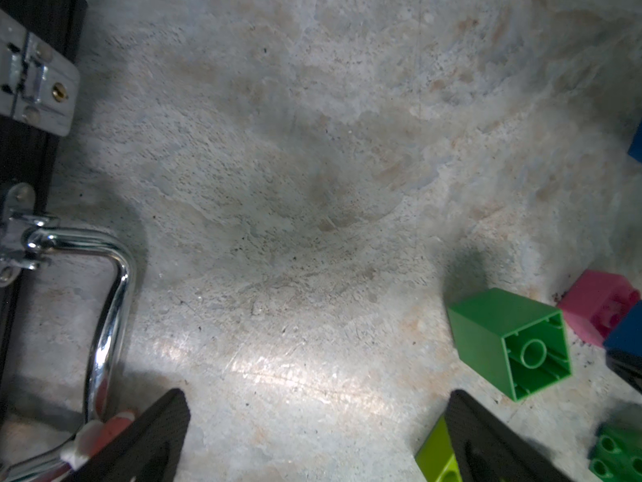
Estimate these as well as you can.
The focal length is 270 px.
Should the camera pan left to bring the green lego brick seen at x=507, y=329 to the centre of the shot? no
Annotating this image, I draw a line starting at the gripper and ending at the green lego brick seen at x=507, y=329. Does it head right or left? right
